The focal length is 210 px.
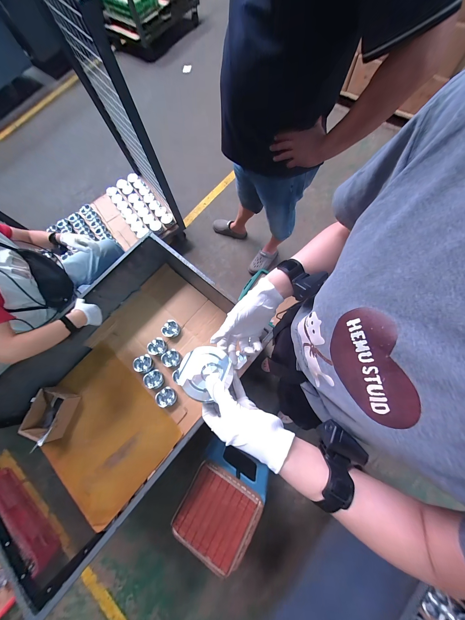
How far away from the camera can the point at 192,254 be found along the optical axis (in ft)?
5.665

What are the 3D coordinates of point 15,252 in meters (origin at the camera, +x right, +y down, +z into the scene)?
(-0.809, -0.215, 0.774)

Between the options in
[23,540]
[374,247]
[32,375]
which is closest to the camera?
[374,247]

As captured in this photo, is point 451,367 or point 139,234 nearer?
point 451,367

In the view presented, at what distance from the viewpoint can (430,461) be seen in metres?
0.176

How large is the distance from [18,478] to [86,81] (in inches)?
89.66

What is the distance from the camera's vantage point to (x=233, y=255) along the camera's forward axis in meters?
1.718

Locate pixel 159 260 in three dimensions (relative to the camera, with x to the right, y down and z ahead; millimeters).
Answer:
(-378, -257, 1076)

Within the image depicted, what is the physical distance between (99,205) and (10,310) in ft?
3.735

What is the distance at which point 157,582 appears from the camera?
111.1cm

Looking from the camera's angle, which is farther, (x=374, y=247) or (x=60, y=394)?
(x=60, y=394)

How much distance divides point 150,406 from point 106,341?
0.405 meters

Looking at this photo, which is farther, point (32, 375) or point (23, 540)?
point (23, 540)

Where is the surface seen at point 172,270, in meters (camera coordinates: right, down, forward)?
(-0.327, -0.214, 1.137)

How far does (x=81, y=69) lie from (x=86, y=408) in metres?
1.652

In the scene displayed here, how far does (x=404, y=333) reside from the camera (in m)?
0.189

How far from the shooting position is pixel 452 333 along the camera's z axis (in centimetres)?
16.1

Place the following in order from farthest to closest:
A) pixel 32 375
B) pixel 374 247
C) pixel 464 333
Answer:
pixel 32 375 > pixel 374 247 > pixel 464 333

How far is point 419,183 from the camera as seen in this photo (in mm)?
185

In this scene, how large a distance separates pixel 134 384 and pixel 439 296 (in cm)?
113.9

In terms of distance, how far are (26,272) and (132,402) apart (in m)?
0.690

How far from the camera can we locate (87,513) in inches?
34.48

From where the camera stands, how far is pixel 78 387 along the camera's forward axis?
100.7cm
